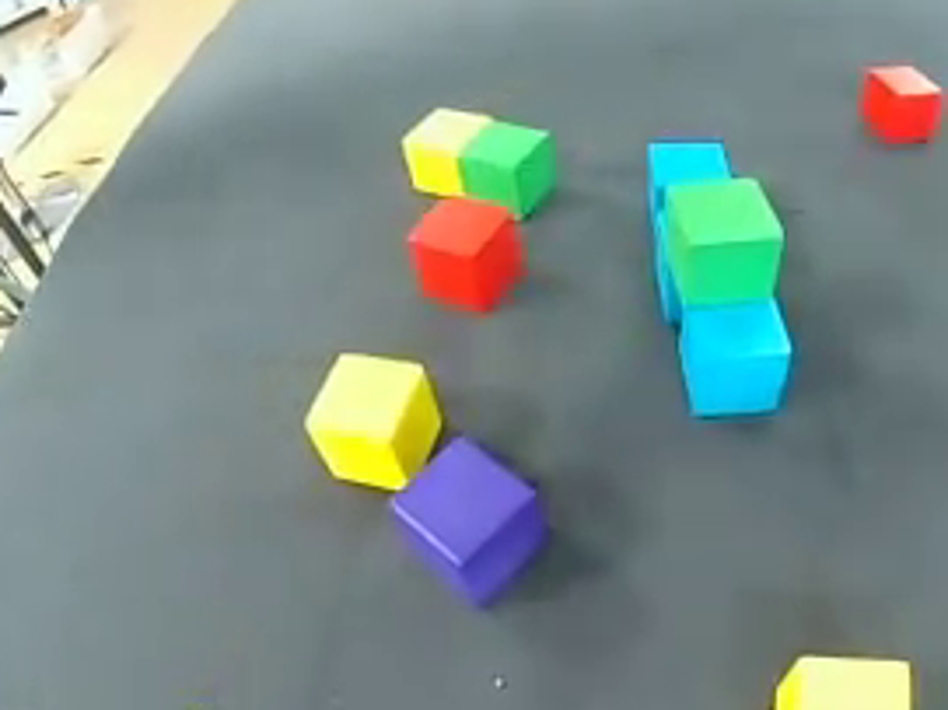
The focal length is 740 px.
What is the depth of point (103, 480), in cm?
26.0
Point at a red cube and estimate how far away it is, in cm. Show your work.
Location: (467, 246)
Edges: (414, 255), (519, 255)
Size in the image = 519 − 414 = 105 px
Physical size ≈ 4.0 cm
Depth = focal length × physical size ÷ size in the image = 740 × 4.0 ÷ 105 = 28.2 cm
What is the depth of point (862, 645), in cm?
19.3
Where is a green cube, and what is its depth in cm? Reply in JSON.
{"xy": [722, 229], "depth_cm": 20.5}
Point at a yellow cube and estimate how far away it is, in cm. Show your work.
Location: (372, 421)
Edges: (347, 476), (405, 360)
Size in the image = √((405 − 347)² + (476 − 360)²) = 130 px
Physical size ≈ 4.2 cm
Depth = focal length × physical size ÷ size in the image = 740 × 4.2 ÷ 130 = 23.9 cm
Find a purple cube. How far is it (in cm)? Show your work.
Location: (467, 512)
Edges: (426, 470), (523, 566)
Size in the image = √((523 − 426)² + (566 − 470)²) = 136 px
Physical size ≈ 3.9 cm
Depth = focal length × physical size ÷ size in the image = 740 × 3.9 ÷ 136 = 21.2 cm
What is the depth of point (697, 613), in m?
0.206
